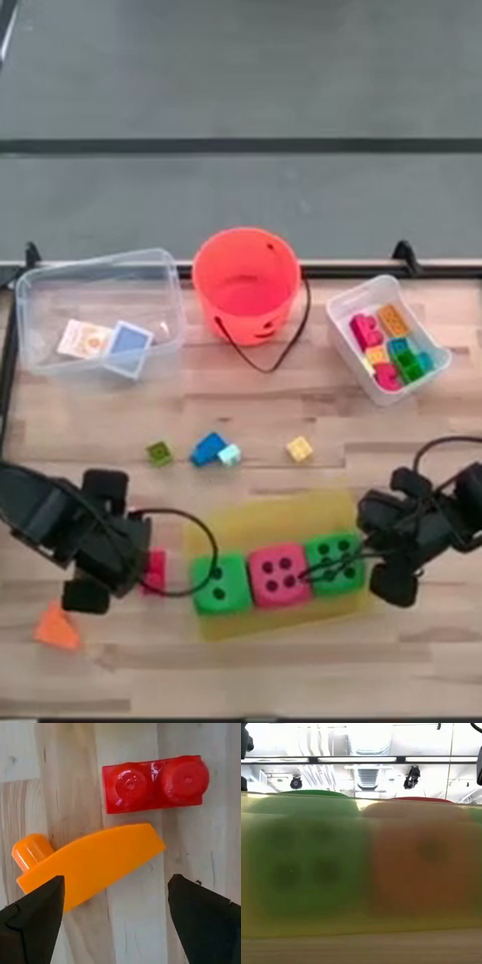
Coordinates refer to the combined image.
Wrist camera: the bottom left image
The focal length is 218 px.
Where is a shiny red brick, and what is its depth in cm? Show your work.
Pixel: (154, 783)
Edges: (103, 789), (209, 778)
Size in the image = √((209 - 103)² + (789 - 778)²) = 107 px
Real size ≈ 6.1 cm
Distance = focal length × real size / size in the image = 218 × 6.1 / 107 = 12.4 cm
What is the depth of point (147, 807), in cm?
13.8
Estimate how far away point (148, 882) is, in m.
0.172
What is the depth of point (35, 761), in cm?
16.1
